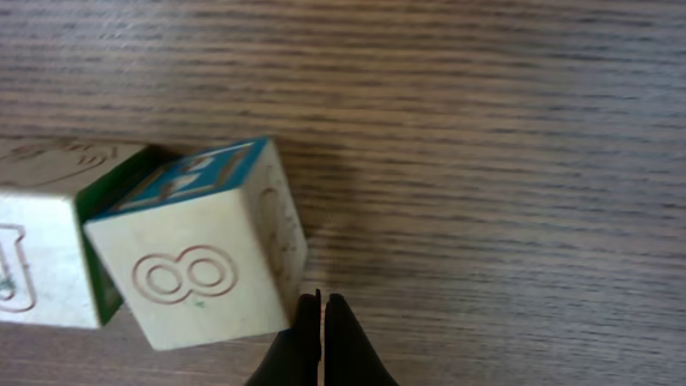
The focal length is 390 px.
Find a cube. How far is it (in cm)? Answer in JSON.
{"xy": [198, 241], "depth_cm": 6.7}
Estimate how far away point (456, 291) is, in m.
0.104
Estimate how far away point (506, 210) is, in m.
0.094
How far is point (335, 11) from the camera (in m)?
0.079
